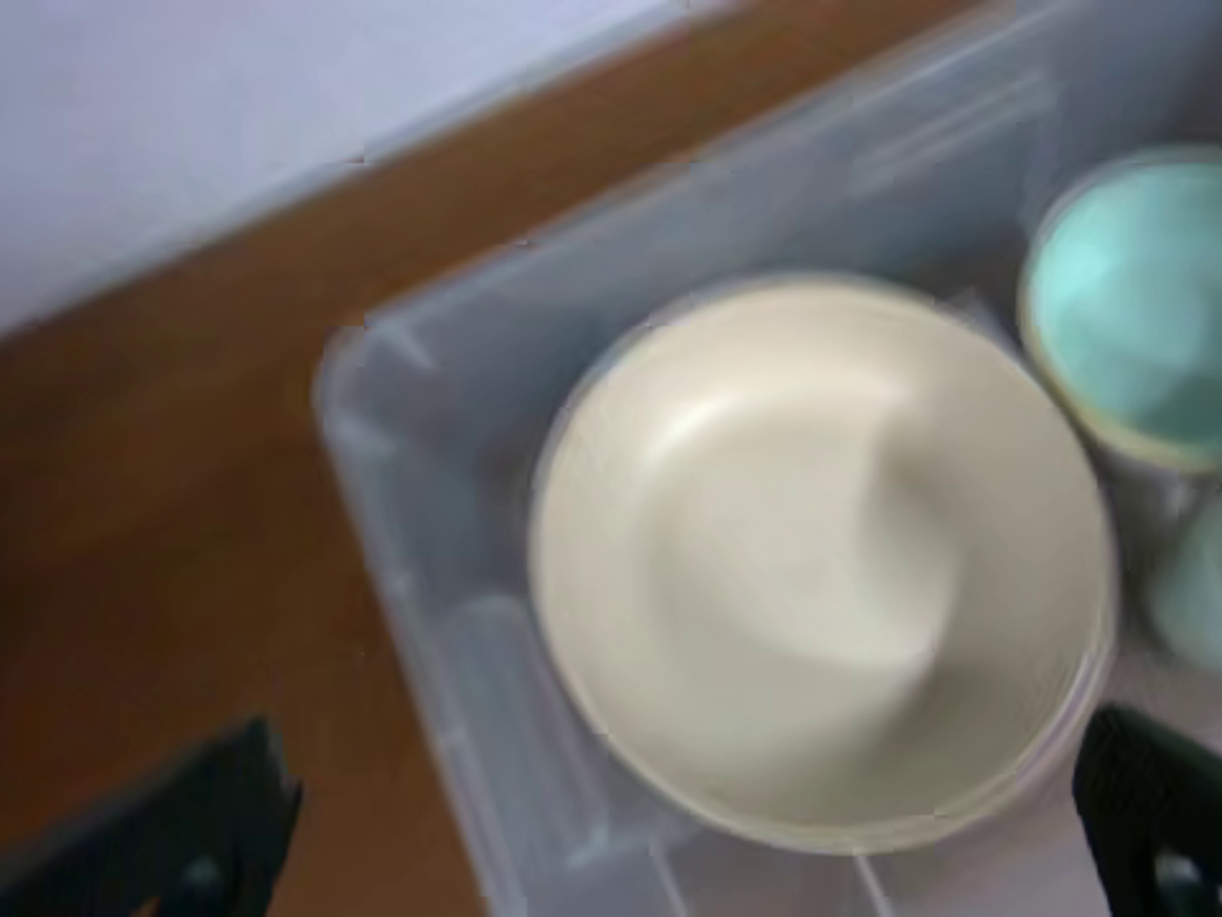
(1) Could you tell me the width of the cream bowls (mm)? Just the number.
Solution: 204
